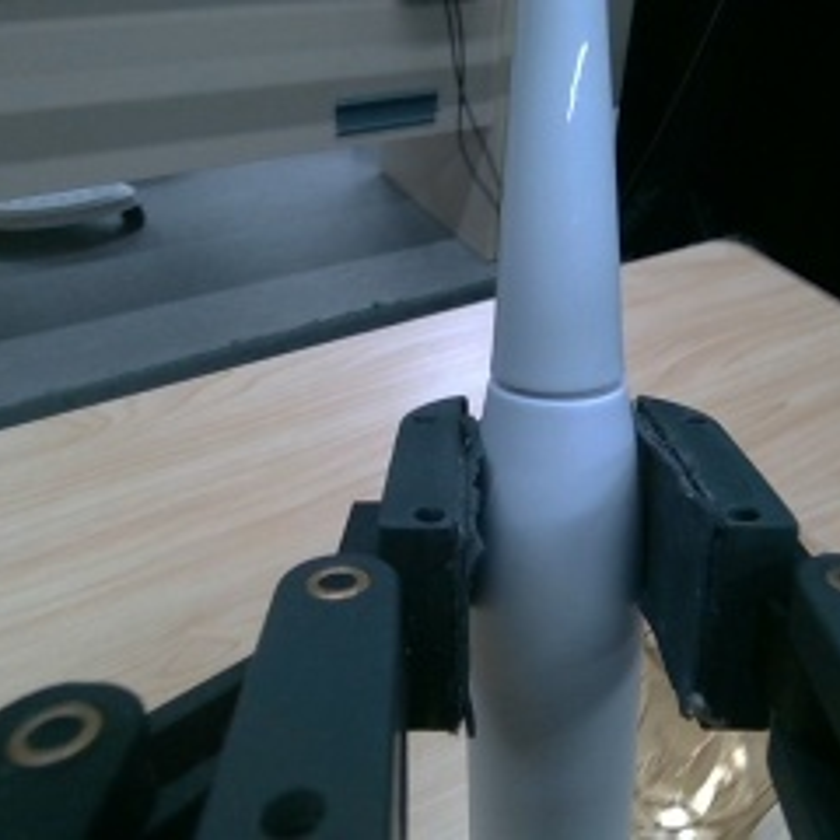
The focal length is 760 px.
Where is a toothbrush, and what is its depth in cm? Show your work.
Pixel: (558, 663)
Endpoints: (485, 418), (632, 422)
Span in the image = √((632 − 485)² + (422 − 418)²) = 147 px
Actual span ≈ 1.8 cm
Depth = focal length × actual span ÷ span in the image = 760 × 1.8 ÷ 147 = 9.3 cm
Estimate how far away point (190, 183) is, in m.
1.891
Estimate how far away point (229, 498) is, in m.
0.380
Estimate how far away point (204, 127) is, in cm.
124.8
